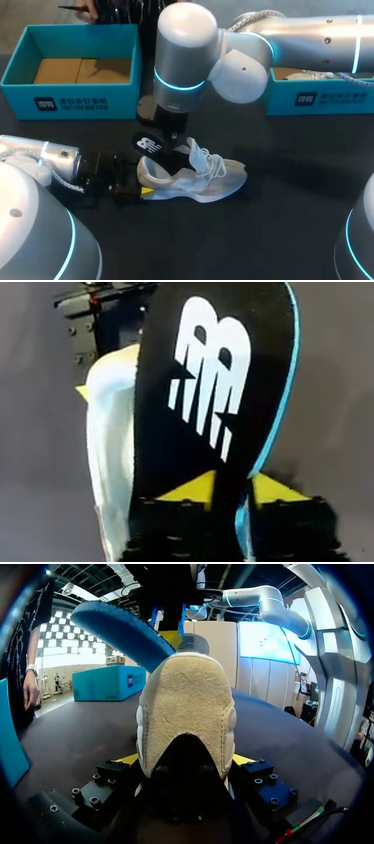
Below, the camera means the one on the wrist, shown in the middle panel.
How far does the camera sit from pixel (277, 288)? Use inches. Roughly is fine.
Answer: 3 in.
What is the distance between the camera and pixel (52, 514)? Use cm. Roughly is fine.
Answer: 25 cm.
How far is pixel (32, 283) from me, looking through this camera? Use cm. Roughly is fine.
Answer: 25 cm.
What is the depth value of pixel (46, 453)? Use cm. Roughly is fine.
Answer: 25 cm.
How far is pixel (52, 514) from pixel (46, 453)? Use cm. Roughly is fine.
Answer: 6 cm.
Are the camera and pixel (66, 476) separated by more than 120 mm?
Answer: Yes.
